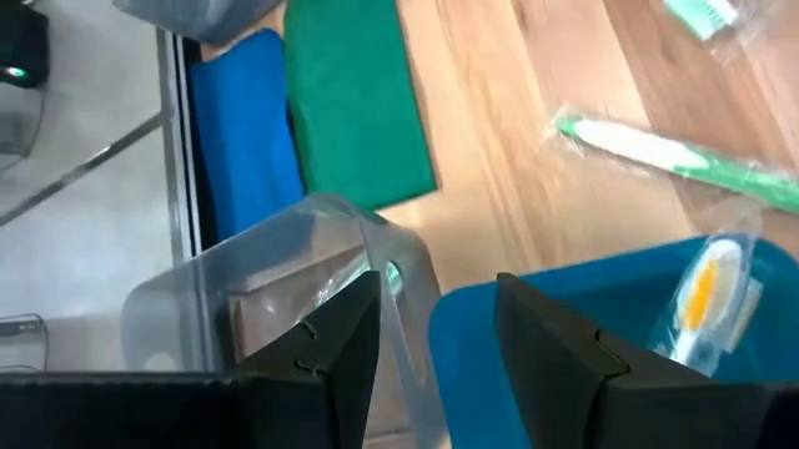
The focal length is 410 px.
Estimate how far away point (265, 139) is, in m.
0.33
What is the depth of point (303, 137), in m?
0.31
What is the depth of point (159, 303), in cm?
26.9
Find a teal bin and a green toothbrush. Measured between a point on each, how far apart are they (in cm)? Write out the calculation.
Teal bin: at (617, 288), depth ≈ 15.4 cm
Green toothbrush: at (653, 150), depth ≈ 20.0 cm
Gap across the image ≈ 7.6 cm
Depth gap = 20.0 - 15.4 = 4.6 cm
Total distance = √(gap across the image² + depth gap²) = √(7.6² + 4.6²) = 8.9 cm
